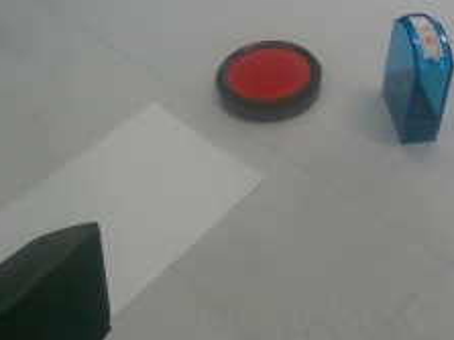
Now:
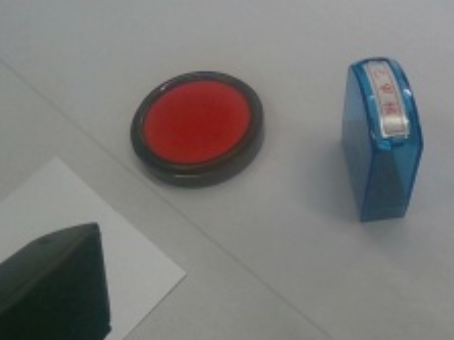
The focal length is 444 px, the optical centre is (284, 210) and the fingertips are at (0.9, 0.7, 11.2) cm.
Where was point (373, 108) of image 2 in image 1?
[417, 44]
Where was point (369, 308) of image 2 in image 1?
[412, 200]
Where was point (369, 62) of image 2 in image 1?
[410, 16]
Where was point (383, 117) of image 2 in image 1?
[424, 45]
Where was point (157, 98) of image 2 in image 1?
[238, 57]
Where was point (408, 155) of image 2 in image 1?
[442, 75]
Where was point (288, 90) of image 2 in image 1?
[337, 58]
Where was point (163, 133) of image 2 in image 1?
[242, 80]
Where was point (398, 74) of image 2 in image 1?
[435, 25]
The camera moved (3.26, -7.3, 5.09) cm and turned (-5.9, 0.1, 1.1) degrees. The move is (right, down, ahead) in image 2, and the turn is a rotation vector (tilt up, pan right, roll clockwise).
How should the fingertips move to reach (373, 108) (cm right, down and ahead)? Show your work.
Same point in image 1: (417, 44)
Lens distortion: small
With the camera's turn undone = (417, 44) rotated by (5.9, -0.1, -1.1) degrees = (418, -13)
Parallax in y = -13 - 108 = -121 px
Pixels from centre = -13 - 210 = -223 px
Depth = (focal length × move down - pixels from centre × move ahead) / parallax = (444 × (-7.3) - (-223) × 5.09) / (-121) = (-3241.2 - (-1135.07)) / (-121) = -2106.13 / (-121) = 17.4 cm
Right of the camera = (x - centre x) × depth / focal length = (373 - 284) × 17.4 / 444 = 3.5 cm
Down from the camera = (y - centre y) × depth / focal length = (108 - 210) × 17.4 / 444 = -4.0 cm
Offset = (right, down, depth) - fingertips = (3.5, -4.0, 17.4) - (0.9, 0.7, 11.2) = (2.6, -4.7, 6.2) cm
If I closed now, would that point be between the fingertips? no
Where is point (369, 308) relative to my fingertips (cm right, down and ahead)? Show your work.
Same point in image 1: (412, 200)
Lens distortion: small
With the camera's turn undone = (412, 200) rotated by (5.9, -0.1, -1.1) degrees = (412, 152)
Parallax in y = 152 - 308 = -156 px
Pixels from centre = 152 - 210 = -58 px
Depth = (focal length × move down - pixels from centre × move ahead) / parallax = (444 × (-7.3) - (-58) × 5.09) / (-156) = (-3241.2 - (-295.22)) / (-156) = -2945.98 / (-156) = 18.9 cm
Right of the camera = (x - centre x) × depth / focal length = (369 - 284) × 18.9 / 444 = 3.6 cm
Down from the camera = (y - centre y) × depth / focal length = (308 - 210) × 18.9 / 444 = 4.2 cm
Offset = (right, down, depth) - fingertips = (3.6, 4.2, 18.9) - (0.9, 0.7, 11.2) = (2.7, 3.5, 7.7) cm
If I closed now, would that point be between the fingertips? no
